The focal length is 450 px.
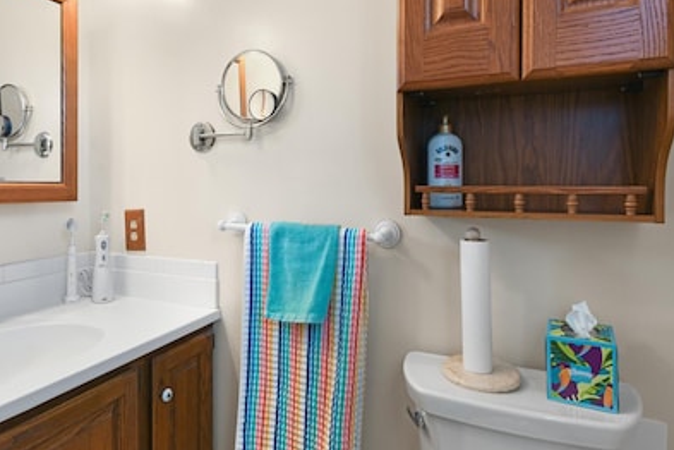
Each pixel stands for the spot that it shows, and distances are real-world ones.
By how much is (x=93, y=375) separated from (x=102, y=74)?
106 cm

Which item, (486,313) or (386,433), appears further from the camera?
(386,433)

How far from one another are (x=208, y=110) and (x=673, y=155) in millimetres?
1201

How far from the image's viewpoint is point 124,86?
4.80 ft

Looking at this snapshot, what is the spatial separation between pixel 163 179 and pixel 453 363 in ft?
3.40

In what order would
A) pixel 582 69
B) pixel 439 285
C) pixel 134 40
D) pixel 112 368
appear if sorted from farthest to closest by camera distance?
pixel 134 40
pixel 439 285
pixel 112 368
pixel 582 69

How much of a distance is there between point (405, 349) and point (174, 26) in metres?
1.22

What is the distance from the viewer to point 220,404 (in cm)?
145

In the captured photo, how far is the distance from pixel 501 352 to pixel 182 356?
85 cm

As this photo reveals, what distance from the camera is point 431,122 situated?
3.77ft

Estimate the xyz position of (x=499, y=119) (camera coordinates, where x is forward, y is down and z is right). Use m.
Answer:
(1.10, -0.26, 0.39)

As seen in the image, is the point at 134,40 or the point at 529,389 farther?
the point at 134,40

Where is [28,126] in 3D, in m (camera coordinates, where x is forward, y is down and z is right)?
(1.31, -0.31, -0.98)

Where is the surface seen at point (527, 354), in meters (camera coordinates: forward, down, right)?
(1.15, 0.30, 0.45)

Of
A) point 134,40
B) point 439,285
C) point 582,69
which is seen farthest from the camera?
point 134,40

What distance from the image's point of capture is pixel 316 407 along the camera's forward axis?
126 cm

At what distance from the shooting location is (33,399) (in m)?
0.83

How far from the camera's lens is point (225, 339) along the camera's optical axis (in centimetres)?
143

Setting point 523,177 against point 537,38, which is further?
point 523,177

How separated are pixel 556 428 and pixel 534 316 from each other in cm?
28

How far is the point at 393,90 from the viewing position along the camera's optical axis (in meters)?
1.17

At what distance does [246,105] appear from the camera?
1.30m

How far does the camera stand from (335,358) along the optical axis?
1.23 metres
